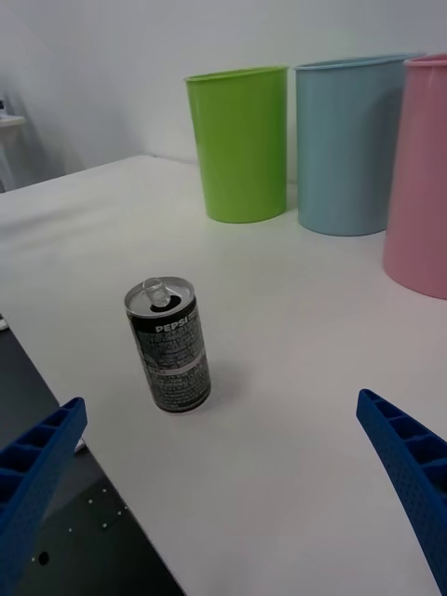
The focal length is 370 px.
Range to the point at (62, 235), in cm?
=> 67.2 centimetres.
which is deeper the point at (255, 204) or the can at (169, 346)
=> The point at (255, 204).
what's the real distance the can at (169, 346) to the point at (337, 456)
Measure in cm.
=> 14.1 centimetres.
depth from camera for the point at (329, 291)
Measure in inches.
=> 16.9 inches.
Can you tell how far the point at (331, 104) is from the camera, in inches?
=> 17.9 inches.
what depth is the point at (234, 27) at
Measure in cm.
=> 73.0 centimetres.
